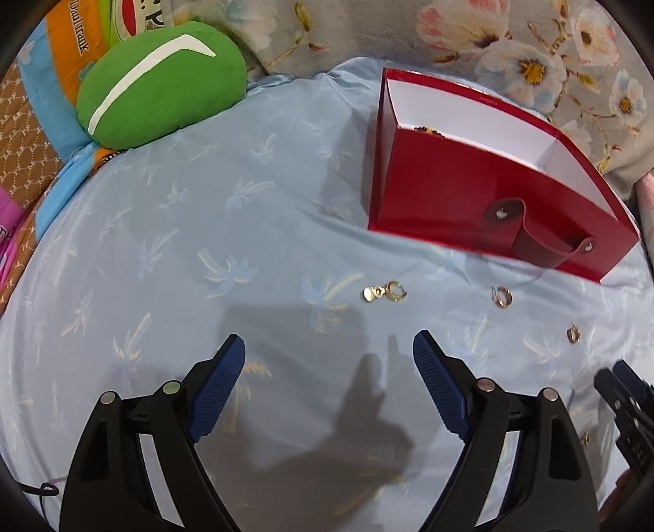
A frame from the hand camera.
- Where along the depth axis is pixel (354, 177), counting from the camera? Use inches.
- 9.7 in
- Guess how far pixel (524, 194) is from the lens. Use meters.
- 0.136 m
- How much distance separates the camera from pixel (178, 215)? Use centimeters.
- 21.0 cm
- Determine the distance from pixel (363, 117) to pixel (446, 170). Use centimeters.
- 24.4 cm
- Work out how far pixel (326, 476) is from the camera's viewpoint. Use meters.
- 0.101 m
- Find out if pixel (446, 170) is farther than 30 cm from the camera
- no
